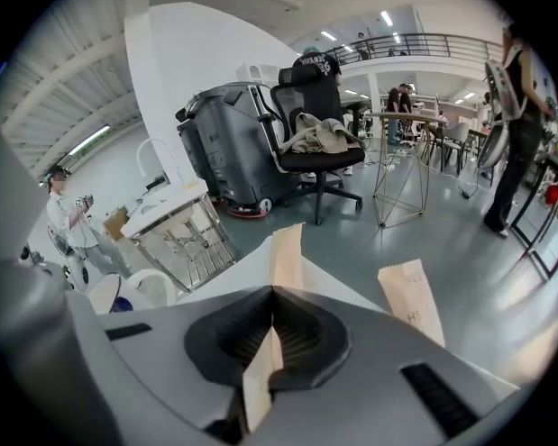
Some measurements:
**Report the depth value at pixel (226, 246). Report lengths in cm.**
About 103.2 centimetres

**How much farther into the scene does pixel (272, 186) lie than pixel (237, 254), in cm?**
About 26.0 centimetres

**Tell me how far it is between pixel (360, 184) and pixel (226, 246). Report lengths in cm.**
About 141.0 centimetres

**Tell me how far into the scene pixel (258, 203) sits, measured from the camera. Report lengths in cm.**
About 109.1 centimetres

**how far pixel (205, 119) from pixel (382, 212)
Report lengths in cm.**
About 150.9 centimetres

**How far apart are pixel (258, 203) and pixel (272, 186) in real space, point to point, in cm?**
About 19.9 centimetres

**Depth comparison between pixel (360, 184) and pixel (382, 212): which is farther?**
Pixel (360, 184)

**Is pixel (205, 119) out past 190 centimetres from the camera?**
No

